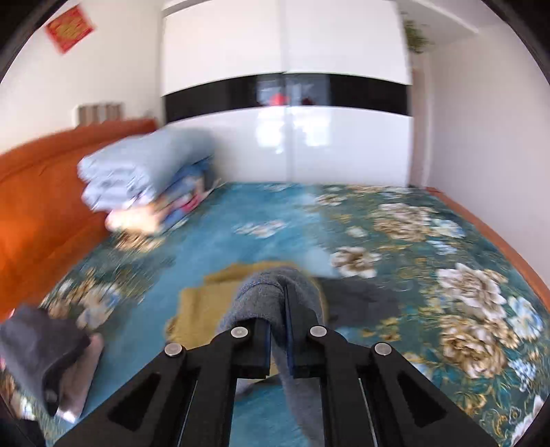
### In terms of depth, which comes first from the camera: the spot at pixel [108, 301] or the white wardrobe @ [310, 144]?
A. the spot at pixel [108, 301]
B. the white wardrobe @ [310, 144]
A. the spot at pixel [108, 301]

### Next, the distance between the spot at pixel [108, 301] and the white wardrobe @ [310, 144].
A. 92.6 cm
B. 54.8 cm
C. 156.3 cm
C. 156.3 cm

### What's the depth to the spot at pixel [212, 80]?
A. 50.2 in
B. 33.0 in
A. 50.2 in

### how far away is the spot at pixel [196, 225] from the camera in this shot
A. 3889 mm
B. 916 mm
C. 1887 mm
B. 916 mm

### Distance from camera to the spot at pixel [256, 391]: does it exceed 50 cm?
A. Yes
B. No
B. No

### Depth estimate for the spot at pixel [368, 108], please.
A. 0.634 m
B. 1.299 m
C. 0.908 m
B. 1.299 m

